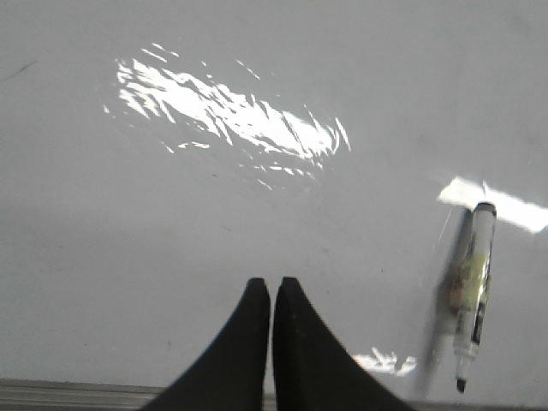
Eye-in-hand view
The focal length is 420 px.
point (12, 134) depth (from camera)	7.1 inches
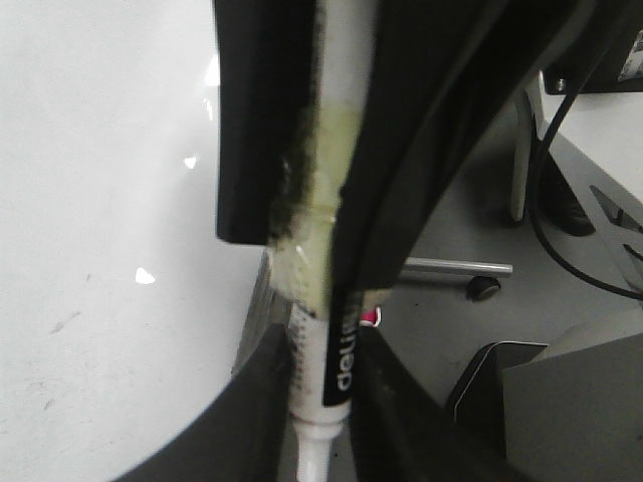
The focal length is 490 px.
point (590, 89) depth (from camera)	15.2 inches
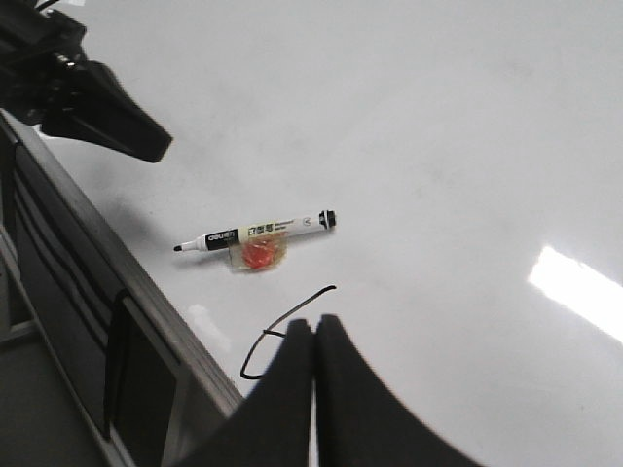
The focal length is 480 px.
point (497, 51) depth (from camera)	16.4 inches
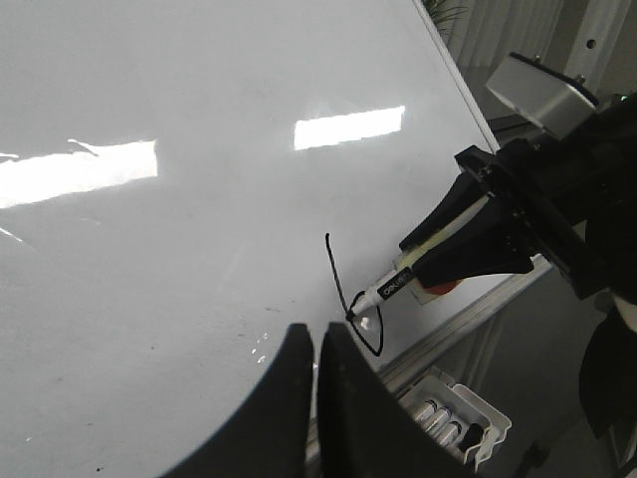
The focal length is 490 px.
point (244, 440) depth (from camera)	2.7 inches
